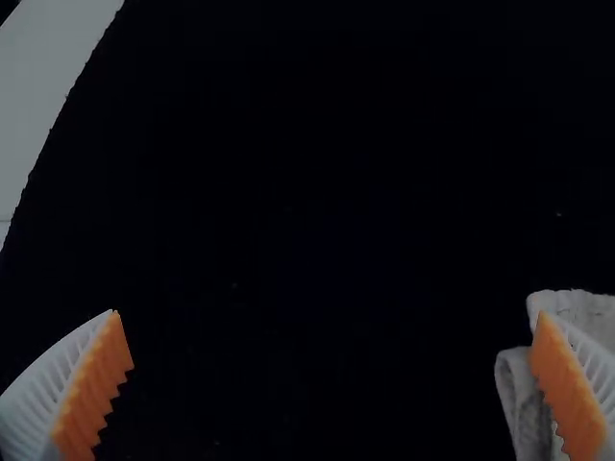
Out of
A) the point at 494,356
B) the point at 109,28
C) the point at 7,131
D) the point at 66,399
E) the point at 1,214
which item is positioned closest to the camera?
the point at 66,399

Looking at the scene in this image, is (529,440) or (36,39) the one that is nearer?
(529,440)

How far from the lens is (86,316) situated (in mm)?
236

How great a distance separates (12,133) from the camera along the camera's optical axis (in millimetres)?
321

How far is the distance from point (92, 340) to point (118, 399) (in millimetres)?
123

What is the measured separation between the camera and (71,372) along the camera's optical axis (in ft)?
0.321

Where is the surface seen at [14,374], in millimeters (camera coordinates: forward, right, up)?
(215, -165, -69)

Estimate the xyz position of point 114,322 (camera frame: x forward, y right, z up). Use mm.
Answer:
(118, -54, -20)

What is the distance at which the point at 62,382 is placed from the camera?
95 millimetres

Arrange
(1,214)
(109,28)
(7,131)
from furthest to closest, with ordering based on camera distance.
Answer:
(109,28), (7,131), (1,214)

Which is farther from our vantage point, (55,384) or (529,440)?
(529,440)

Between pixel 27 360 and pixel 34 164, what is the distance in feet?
0.475

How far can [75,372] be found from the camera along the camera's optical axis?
0.322 ft

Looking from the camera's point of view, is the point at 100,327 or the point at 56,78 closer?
the point at 100,327

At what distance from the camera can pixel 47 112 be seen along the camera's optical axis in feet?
1.084

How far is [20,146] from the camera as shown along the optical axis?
0.311 meters

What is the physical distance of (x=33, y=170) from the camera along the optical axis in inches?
11.67

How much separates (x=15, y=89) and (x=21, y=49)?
0.085 metres

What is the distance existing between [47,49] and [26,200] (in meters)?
0.203

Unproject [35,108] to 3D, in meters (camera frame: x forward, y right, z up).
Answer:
(0.337, -0.234, 0.103)

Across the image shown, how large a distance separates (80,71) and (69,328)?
0.758 feet

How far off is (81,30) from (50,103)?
114 mm

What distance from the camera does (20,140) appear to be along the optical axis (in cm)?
31.5
